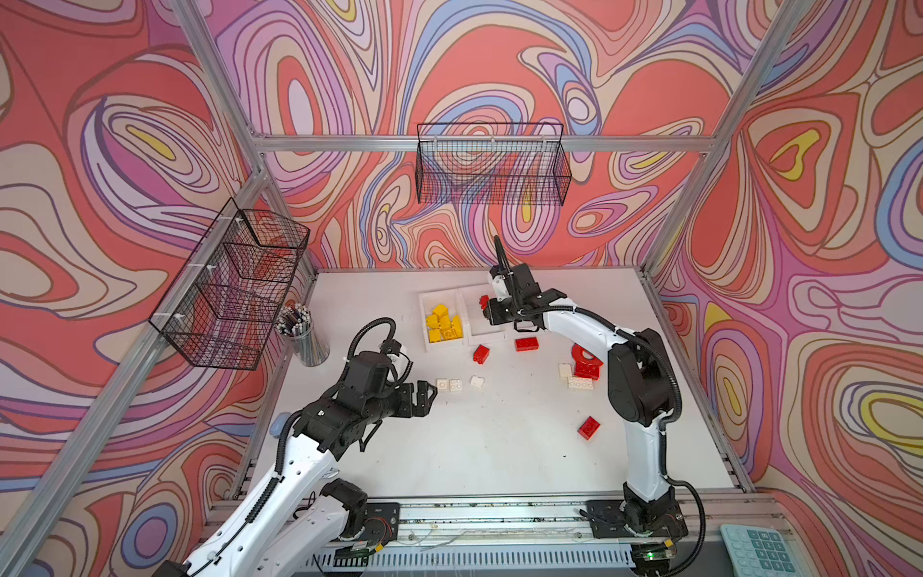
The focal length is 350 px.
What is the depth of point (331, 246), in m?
1.21
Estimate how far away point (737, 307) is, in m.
0.87
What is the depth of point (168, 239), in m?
0.67
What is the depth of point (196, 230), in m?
0.74
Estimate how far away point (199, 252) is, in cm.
74.3
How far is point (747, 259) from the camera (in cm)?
84.1
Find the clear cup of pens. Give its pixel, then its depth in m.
(294, 322), 0.885 m
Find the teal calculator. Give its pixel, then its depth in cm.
(764, 552), 69.7 cm
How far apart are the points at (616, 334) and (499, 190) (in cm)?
64.4
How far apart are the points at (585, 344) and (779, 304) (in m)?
0.48
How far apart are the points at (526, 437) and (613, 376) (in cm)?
38.3
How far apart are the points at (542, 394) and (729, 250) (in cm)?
60.2
